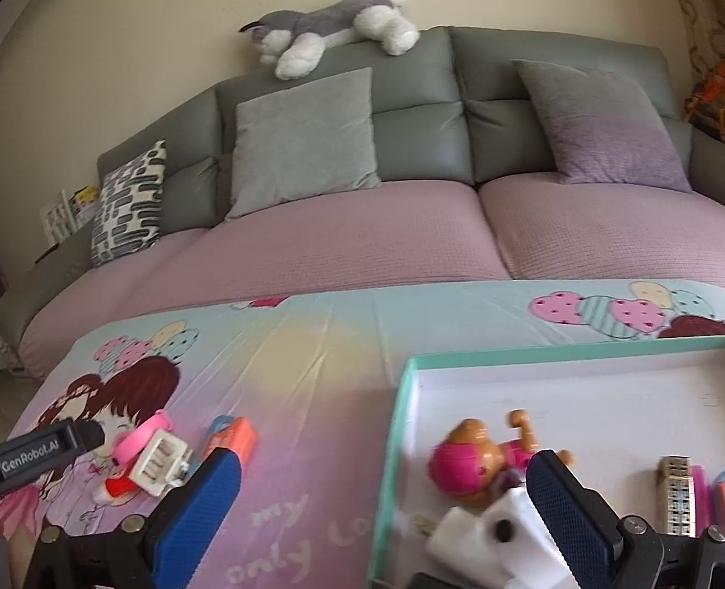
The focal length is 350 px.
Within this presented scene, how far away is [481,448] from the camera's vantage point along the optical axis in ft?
0.502

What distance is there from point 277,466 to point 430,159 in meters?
0.824

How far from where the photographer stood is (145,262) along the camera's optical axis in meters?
0.847

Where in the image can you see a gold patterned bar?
(676, 491)

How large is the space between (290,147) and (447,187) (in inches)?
15.41

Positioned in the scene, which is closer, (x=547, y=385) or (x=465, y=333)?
(x=547, y=385)

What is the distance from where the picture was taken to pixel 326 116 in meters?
0.791

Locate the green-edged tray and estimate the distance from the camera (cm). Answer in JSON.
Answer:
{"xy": [570, 356], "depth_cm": 20.7}

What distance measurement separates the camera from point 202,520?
2.78 inches

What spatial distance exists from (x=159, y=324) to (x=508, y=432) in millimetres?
472

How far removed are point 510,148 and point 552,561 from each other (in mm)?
897

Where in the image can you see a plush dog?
(330, 33)

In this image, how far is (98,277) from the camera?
0.897 meters

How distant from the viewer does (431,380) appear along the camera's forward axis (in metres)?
0.237

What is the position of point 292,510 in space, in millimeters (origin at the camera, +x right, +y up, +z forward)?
(-46, -134, 182)

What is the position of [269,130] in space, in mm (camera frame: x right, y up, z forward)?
(-245, 440, 816)

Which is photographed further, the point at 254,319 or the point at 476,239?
the point at 476,239

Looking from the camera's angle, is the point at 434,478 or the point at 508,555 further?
the point at 434,478

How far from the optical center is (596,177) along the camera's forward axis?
607 mm

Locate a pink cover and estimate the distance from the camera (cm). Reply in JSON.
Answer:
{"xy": [431, 235], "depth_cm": 50.6}

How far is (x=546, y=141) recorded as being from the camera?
727 millimetres
